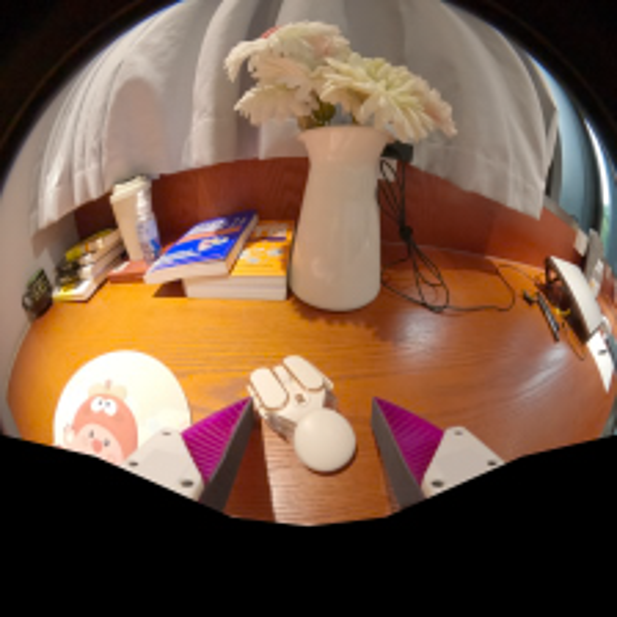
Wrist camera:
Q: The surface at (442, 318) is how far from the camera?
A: Approx. 300 millimeters
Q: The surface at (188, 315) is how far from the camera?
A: Approx. 297 millimeters
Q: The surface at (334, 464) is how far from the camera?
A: Approx. 142 millimeters
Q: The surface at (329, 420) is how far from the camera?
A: Approx. 160 millimeters
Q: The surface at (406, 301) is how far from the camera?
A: Approx. 329 millimeters
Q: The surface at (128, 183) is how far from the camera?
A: Approx. 292 millimeters
